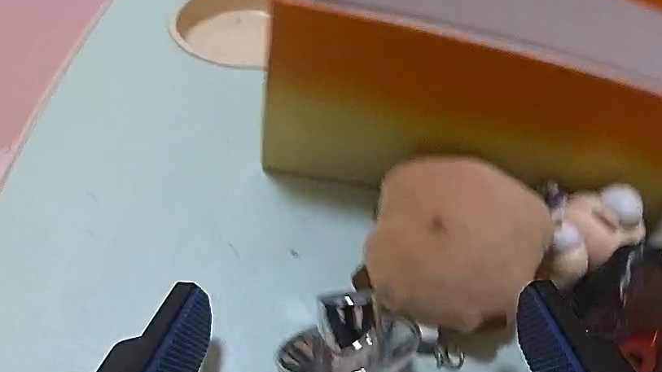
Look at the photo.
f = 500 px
Sliding the orange box seen at <527, 84> over to the small plush toy seen at <595, 225> would move it in the image in this vertical direction: down.
Taking the tan plush ball seen at <458, 245> as reference, the small plush toy seen at <595, 225> appears on the right side in the photo.
Considering only the image's vertical axis, the way the tan plush ball seen at <458, 245> lies from the orange box seen at <527, 84> is down.
To sit at the horizontal centre of the frame, the orange box seen at <527, 84> should move left.
